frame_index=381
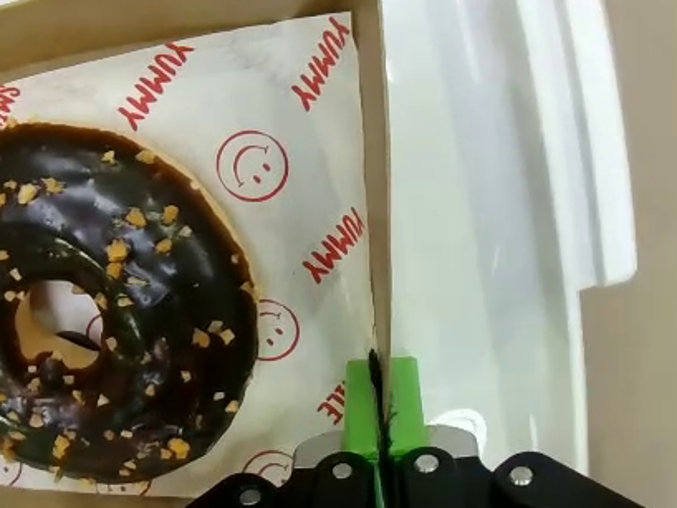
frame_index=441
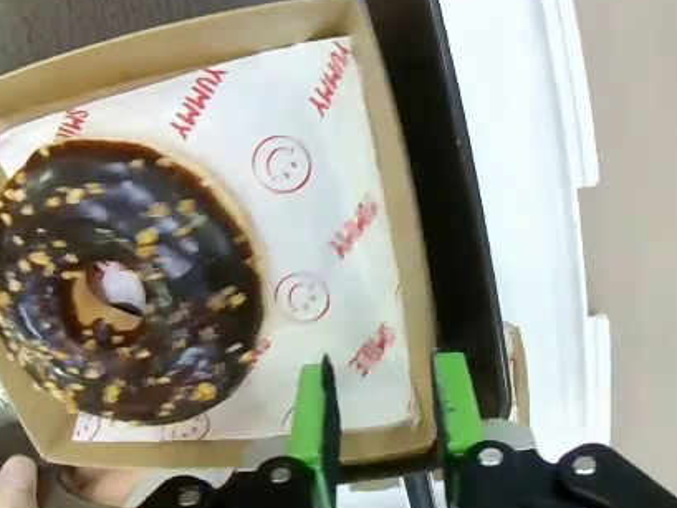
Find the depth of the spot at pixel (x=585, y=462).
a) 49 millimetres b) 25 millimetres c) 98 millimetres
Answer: c
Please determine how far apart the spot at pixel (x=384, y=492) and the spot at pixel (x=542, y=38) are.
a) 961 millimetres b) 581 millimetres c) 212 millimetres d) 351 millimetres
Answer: d
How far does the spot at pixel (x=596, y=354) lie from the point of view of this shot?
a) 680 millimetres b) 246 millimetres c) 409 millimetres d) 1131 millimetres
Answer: c
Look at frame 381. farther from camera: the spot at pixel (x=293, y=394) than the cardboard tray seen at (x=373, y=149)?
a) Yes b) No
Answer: a
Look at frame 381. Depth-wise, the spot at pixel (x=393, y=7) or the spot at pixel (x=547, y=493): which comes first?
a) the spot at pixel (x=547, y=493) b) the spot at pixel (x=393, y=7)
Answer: a
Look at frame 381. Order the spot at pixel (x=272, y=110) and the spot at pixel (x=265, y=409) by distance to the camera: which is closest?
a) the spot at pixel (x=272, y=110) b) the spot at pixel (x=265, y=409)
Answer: a
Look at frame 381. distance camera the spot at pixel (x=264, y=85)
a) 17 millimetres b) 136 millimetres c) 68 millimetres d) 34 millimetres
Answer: b
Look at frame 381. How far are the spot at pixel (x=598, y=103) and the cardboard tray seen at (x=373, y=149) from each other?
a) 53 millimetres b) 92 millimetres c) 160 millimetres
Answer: a
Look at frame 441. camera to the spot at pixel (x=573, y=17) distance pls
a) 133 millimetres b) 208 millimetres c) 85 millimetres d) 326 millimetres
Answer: d
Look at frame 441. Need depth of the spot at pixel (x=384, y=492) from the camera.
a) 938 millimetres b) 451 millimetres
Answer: b
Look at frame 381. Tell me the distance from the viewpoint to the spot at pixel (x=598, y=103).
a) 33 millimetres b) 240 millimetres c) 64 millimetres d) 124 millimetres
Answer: d
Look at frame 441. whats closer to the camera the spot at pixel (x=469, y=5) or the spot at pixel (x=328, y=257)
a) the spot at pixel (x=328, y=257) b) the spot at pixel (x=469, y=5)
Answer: a
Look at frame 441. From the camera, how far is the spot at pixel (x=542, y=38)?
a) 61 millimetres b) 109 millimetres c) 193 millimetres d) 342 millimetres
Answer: d
